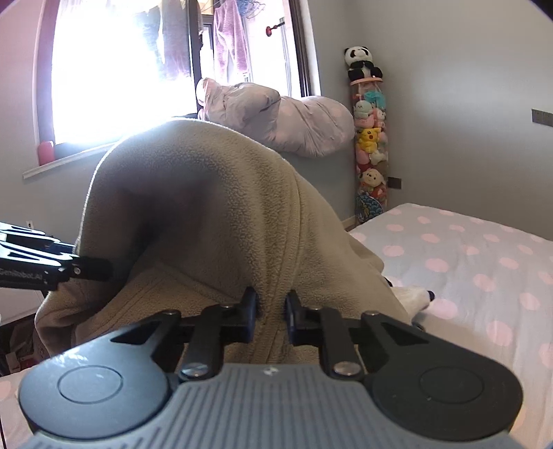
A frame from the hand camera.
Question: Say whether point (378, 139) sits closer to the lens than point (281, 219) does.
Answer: no

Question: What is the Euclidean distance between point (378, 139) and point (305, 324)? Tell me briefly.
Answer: Roughly 186.9 cm.

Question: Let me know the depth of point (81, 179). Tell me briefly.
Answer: 88.1 cm, roughly.

